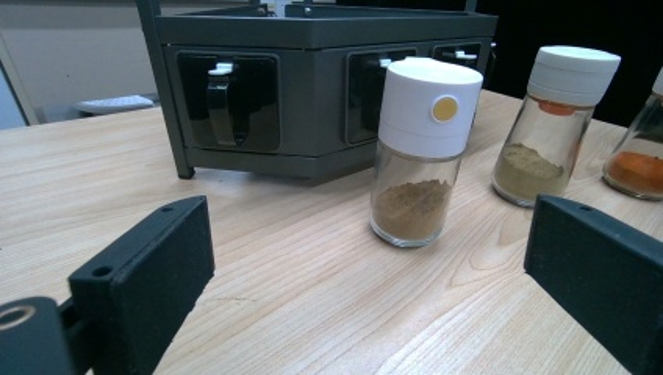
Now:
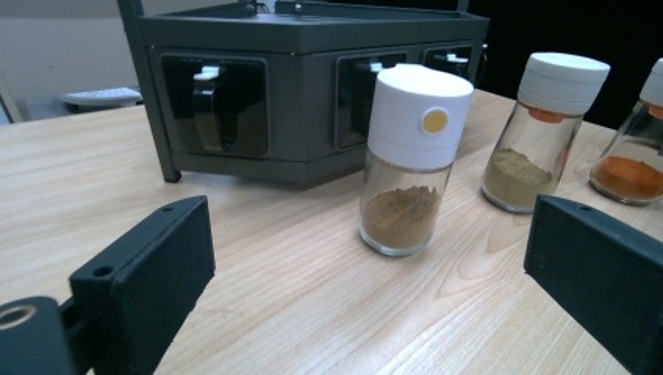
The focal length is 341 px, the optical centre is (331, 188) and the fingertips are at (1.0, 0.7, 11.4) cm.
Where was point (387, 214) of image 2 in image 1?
[397, 206]
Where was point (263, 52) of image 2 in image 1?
[275, 48]
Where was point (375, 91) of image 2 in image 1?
[385, 81]
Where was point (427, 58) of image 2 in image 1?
[436, 54]
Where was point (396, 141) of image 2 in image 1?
[406, 130]
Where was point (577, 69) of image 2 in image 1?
[587, 60]
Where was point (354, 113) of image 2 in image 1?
[364, 110]
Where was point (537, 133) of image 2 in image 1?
[547, 127]
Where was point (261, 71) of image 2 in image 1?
[274, 66]
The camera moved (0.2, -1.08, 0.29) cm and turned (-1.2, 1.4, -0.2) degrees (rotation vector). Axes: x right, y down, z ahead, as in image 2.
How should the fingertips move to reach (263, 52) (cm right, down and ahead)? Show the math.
Same point in image 1: (275, 48)
Lens distortion: small
With the camera's turn undone = (275, 48) rotated by (1.2, -1.4, 0.2) degrees = (266, 39)
Disparity in y = 39 - 52 = -13 px
Pixels from centre = 39 - 188 = -149 px
Depth = (focal length * move down - pixels from centre * move ahead) / disparity = (341 * (-1.08) - (-149) * 0.29) / (-13) = (-368.28 - (-43.21)) / (-13) = -325.07 / (-13) = 25.0 cm
Right of the camera = (x - centre x) * depth / focal length = (263 - 331) * 25.0 / 341 = -5.0 cm
Down from the camera = (y - centre y) * depth / focal length = (52 - 188) * 25.0 / 341 = -10.0 cm
From the fingertips = (right, down, depth) - fingertips = (-5.0, -10.0, 25.0) - (1.0, 0.7, 11.4) = (-6.0, -10.7, 13.6) cm
Between the fingers? no
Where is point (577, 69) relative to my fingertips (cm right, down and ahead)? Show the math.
Same point in image 1: (587, 60)
Lens distortion: small
With the camera's turn undone = (587, 60) rotated by (1.2, -1.4, 0.2) degrees = (577, 55)
Disparity in y = 55 - 69 = -14 px
Pixels from centre = 55 - 188 = -133 px
Depth = (focal length * move down - pixels from centre * move ahead) / disparity = (341 * (-1.08) - (-133) * 0.29) / (-14) = (-368.28 - (-38.57)) / (-14) = -329.71 / (-14) = 23.6 cm
Right of the camera ~ 17.3 cm
Down from the camera ~ -8.3 cm
From the fingertips = (right, down, depth) - fingertips = (17.3, -8.3, 23.6) - (1.0, 0.7, 11.4) = (16.3, -9.0, 12.2) cm
Between the fingers? no
